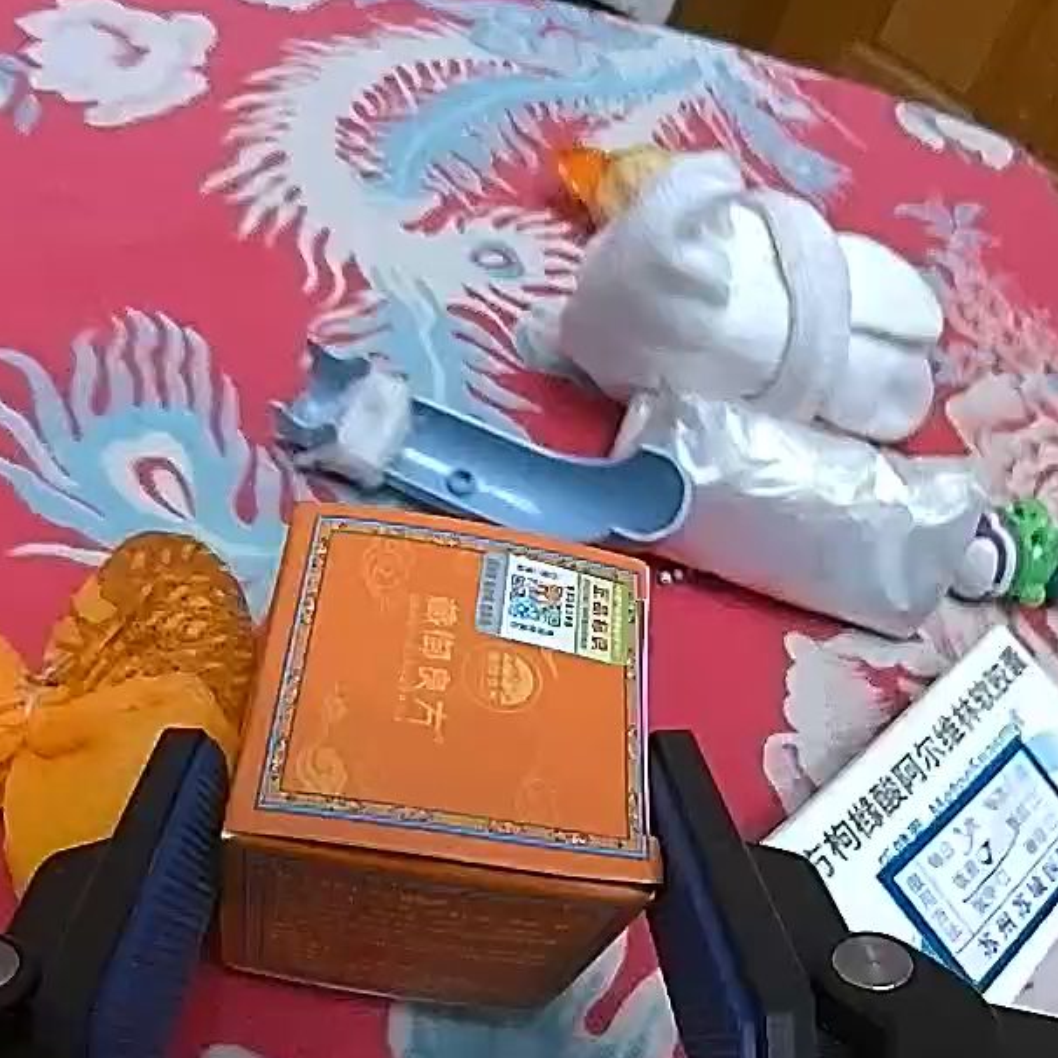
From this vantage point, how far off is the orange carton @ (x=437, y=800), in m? About 0.103 meters from the camera.
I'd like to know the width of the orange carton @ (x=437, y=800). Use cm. Maybe 4.2 centimeters.
